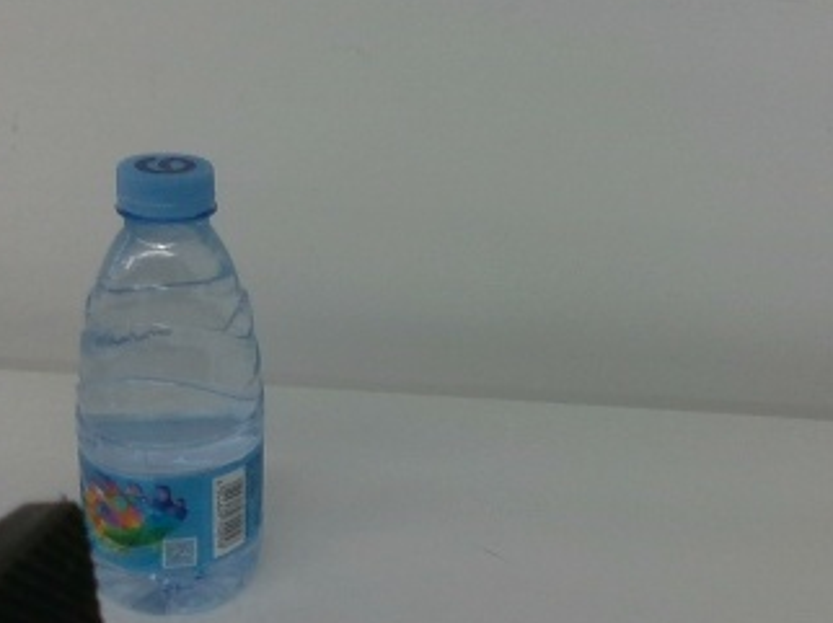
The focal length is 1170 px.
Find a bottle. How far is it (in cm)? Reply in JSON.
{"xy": [166, 352], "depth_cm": 41.6}
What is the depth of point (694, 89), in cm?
62.5
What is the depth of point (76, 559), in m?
0.12
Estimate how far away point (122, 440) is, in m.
0.42
